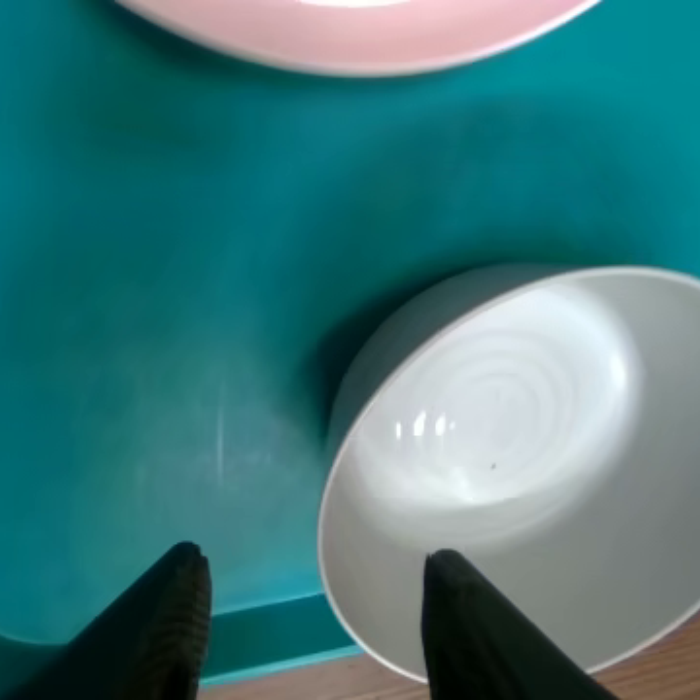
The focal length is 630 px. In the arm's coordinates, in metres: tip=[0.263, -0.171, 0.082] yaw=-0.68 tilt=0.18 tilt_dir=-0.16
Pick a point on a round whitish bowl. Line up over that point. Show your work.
Round whitish bowl: pixel (564, 417)
Spot straight below the gripper: (266, 361)
Offset right in the picture ≈ 0.092 m
Offset up in the picture ≈ -0.023 m
Picture right, in the arm's axes = (cos(yaw), sin(yaw)) = (cos(-0.68), sin(-0.68)) = (0.778, -0.629)
Picture up, in the arm's axes = (-sin(yaw), cos(yaw)) = (0.629, 0.778)
Move = offset right × picture right + offset up × picture up = 0.092 × (0.778, -0.629) + (-0.023) × (0.629, 0.778) = (0.057, -0.076) m
Target = tip + move = (0.263, -0.171) + (0.057, -0.076) = (0.320, -0.247) m
Length of the move = √(0.057² + (-0.076)²) = 0.095 m
Lined up already (within 0.02 m)? 0.095 ≥ 0.02, so no
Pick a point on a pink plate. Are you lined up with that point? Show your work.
Pink plate: pixel (331, 37)
Spot straight below the gripper: (266, 361)
Offset right in the picture ≈ 0.014 m
Offset up in the picture ≈ 0.080 m
Picture right, in the arm's axes = (cos(yaw), sin(yaw)) = (cos(-0.68), sin(-0.68)) = (0.778, -0.629)
Picture up, in the arm's axes = (-sin(yaw), cos(yaw)) = (0.629, 0.778)
Move = offset right × picture right + offset up × picture up = 0.014 × (0.778, -0.629) + 0.080 × (0.629, 0.778) = (0.061, 0.053) m
Target = tip + move = (0.263, -0.171) + (0.061, 0.053) = (0.324, -0.118) m
Length of the move = √(0.061² + 0.053²) = 0.081 m
Lined up (within 0.02 m)? 0.081 ≥ 0.02, so no
